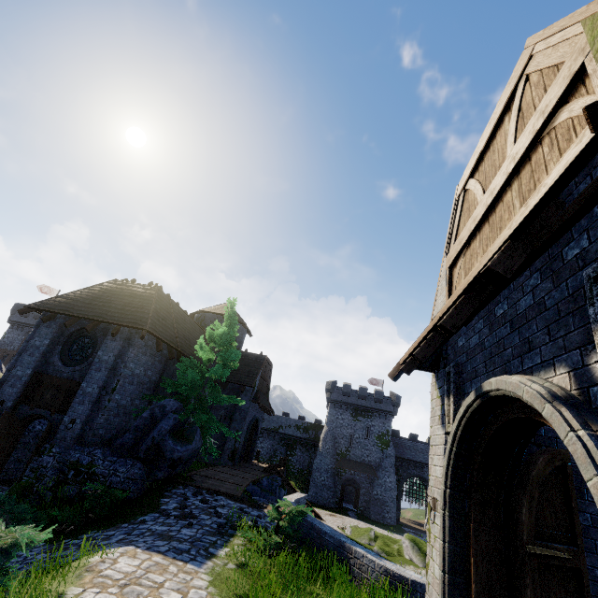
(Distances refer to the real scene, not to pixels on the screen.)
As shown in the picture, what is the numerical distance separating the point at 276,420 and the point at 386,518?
20551 mm

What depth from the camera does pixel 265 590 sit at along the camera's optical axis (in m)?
5.85

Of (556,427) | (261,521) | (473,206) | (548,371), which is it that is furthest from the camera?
(261,521)

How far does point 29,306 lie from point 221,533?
15042 millimetres

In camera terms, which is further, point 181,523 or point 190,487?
point 190,487

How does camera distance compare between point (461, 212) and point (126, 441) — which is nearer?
point (461, 212)

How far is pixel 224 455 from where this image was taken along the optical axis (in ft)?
74.4

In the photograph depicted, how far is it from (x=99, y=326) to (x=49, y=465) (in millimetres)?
6214

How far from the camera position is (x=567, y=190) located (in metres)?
3.30

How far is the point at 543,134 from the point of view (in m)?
4.04

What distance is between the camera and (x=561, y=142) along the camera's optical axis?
3.64 metres

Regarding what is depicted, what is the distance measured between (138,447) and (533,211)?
14.8 m

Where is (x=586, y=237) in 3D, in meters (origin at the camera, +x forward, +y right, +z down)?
(2.92, 2.80, -0.60)

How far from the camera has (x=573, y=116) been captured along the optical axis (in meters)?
3.47

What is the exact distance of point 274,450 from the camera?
4856 centimetres

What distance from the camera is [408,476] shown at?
4528cm

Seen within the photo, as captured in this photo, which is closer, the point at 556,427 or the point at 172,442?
the point at 556,427

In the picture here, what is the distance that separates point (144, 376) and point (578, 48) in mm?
17841

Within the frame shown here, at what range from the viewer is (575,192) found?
3.18 meters

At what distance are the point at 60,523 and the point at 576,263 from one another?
1330cm

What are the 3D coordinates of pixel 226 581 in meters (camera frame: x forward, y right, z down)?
(5.91, -1.43, 5.59)

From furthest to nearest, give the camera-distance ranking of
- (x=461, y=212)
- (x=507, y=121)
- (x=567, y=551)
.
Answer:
(x=461, y=212), (x=507, y=121), (x=567, y=551)

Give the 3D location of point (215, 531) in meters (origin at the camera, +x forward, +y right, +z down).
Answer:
(8.45, -2.36, 6.56)
